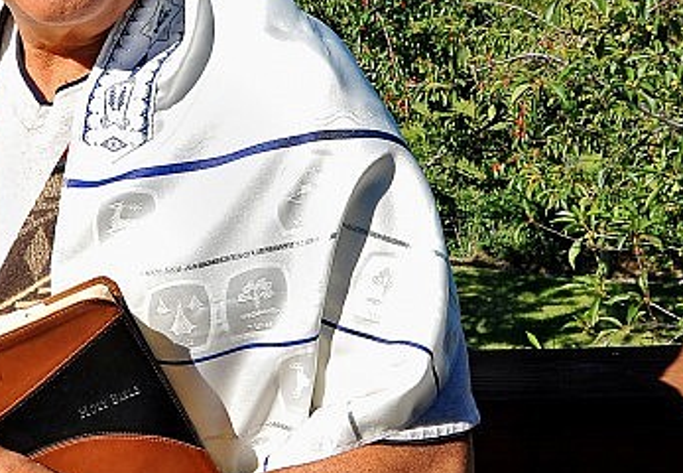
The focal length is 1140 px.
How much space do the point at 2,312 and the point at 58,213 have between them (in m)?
0.13

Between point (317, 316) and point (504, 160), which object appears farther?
point (504, 160)

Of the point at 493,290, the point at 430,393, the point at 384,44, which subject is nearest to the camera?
the point at 430,393

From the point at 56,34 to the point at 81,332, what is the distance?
1.15 feet

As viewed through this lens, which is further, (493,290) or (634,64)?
(493,290)

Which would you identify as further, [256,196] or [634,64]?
[634,64]

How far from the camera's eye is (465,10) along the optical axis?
720 centimetres

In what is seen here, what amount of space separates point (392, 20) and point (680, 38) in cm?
330

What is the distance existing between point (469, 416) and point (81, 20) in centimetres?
56

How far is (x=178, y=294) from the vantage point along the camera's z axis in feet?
3.61

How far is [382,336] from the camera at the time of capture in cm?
109

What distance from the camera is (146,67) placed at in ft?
3.79

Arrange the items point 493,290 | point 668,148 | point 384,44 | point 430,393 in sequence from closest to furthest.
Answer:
1. point 430,393
2. point 668,148
3. point 384,44
4. point 493,290

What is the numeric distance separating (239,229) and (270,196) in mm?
44

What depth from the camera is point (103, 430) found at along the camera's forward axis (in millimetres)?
1114

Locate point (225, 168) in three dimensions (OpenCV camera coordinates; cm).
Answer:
(-11, -7, 110)

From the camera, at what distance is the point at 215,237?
1.09 m

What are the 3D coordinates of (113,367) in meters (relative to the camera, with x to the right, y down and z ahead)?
(-0.22, 0.12, 1.09)

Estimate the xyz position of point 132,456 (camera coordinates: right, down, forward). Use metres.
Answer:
(-0.20, 0.21, 1.12)

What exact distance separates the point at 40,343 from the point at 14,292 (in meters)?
0.15

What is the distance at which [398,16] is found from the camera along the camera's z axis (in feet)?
23.3

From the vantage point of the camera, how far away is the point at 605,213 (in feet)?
12.6

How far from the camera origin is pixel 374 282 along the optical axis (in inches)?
43.1
